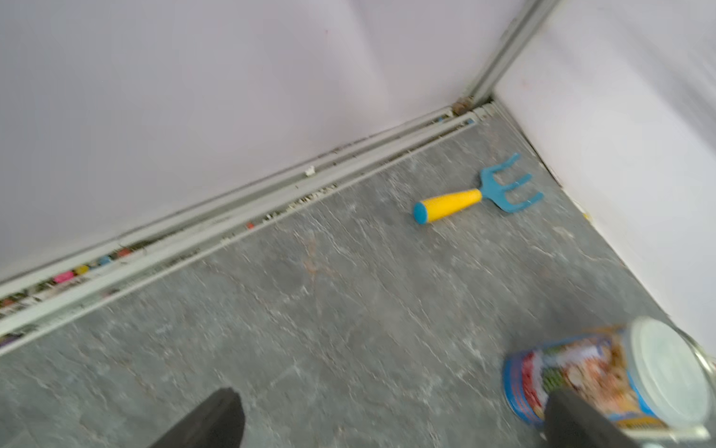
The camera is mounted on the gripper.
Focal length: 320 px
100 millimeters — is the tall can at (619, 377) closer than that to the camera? no
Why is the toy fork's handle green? The toy fork's handle is actually yellow, with a blue tip.
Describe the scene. A blue toy garden fork with a yellow handle lies on a grey, marble-patterned surface near a corner between white panels. A colourful canister with a white lid lies on its side at the lower right, and small colourful bits are caught in a white track along the left panel. Dark gripper fingers show at the bottom edge.
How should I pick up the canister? Grip it gently around the middle of its body, keeping it steady so it doesn't roll and avoiding pulling on the lid.
